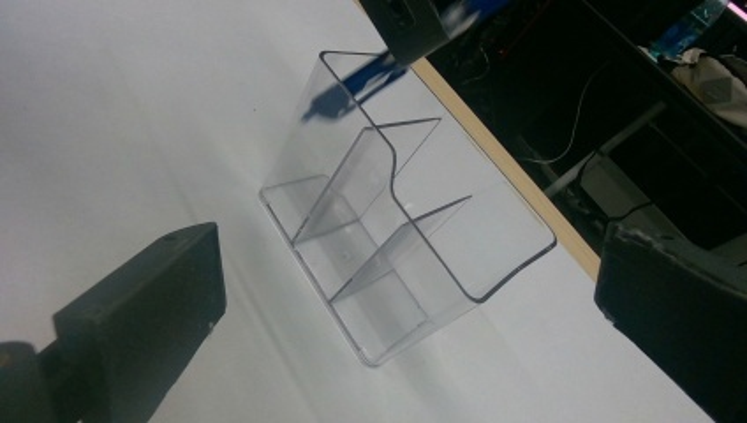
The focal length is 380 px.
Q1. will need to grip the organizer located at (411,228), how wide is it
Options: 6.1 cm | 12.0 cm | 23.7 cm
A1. 12.0 cm

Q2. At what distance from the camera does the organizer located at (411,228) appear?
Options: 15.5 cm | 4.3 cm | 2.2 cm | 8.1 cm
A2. 15.5 cm

